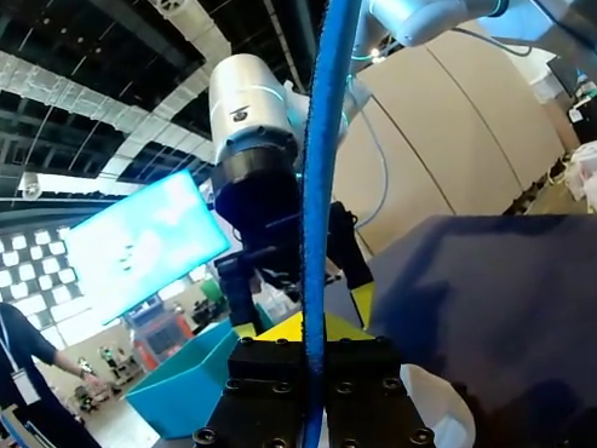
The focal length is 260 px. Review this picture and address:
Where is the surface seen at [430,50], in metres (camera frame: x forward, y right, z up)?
(1.768, 1.221, 1.641)

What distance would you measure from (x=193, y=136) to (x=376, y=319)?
7066 mm

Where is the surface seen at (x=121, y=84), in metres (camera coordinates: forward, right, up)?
(3.392, -3.356, 2.535)

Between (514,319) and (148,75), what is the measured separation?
18.515ft

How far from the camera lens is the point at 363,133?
6.621 feet

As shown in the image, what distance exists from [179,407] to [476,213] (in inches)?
96.08

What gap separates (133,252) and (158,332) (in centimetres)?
176.9

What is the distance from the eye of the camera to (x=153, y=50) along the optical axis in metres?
3.283

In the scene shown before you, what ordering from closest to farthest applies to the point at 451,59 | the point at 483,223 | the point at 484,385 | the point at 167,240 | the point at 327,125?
the point at 327,125 → the point at 484,385 → the point at 483,223 → the point at 167,240 → the point at 451,59

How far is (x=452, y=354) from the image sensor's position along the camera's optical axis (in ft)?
0.793

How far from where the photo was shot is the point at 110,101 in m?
3.395

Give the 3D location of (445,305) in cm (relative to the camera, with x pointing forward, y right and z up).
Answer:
(35.1, 23.4, -13.5)

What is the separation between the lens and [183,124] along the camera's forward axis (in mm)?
5657

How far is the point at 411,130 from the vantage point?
6.402 ft

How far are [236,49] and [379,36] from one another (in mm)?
5880

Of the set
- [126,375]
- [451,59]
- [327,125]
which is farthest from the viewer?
[126,375]

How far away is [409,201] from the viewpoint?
6.660 feet

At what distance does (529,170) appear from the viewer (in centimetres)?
169.7

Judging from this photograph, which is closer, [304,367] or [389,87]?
[304,367]

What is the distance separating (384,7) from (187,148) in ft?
23.891

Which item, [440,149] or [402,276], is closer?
[402,276]

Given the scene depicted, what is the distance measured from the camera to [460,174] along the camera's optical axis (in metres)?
1.902

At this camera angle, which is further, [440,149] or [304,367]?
[440,149]
